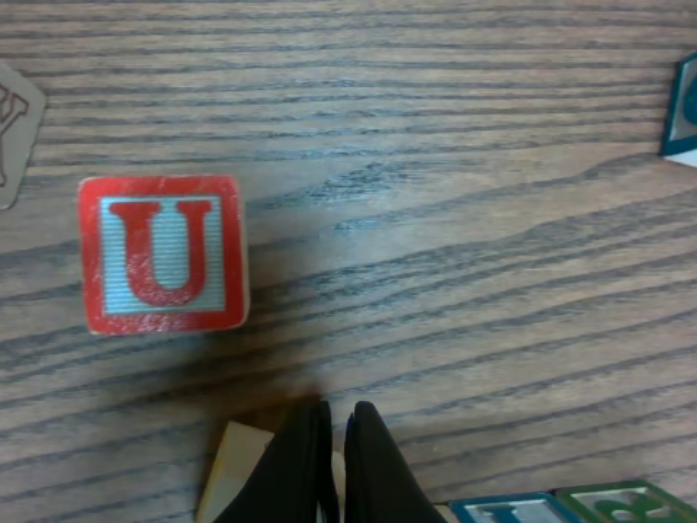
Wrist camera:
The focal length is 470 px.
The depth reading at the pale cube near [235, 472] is 12 cm.
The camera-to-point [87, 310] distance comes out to 9 cm.
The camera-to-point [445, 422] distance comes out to 13 cm.
